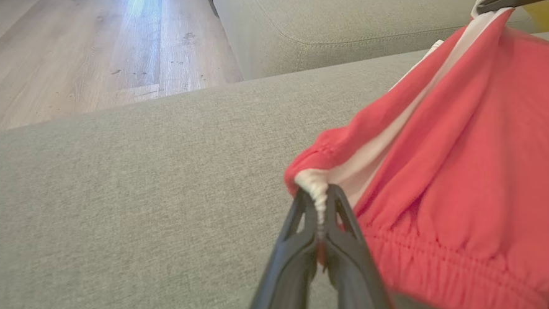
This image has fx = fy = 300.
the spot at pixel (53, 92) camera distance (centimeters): 110
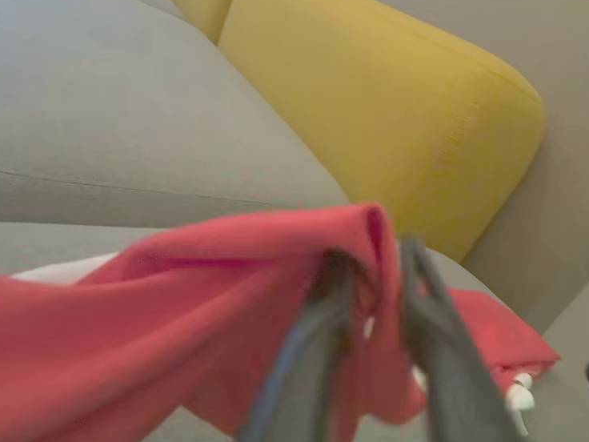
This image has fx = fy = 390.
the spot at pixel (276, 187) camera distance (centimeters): 61
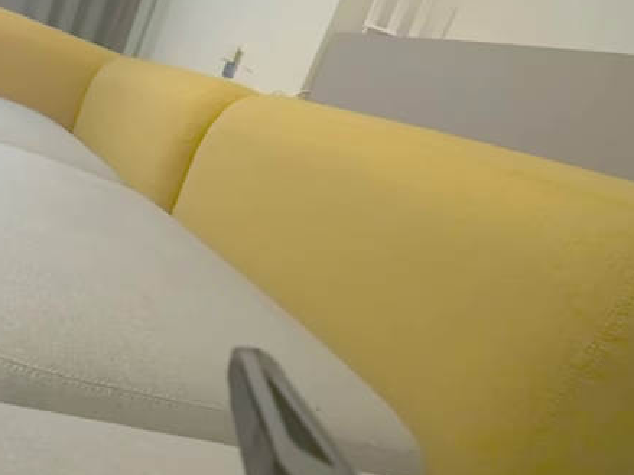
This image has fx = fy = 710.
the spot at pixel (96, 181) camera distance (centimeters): 148
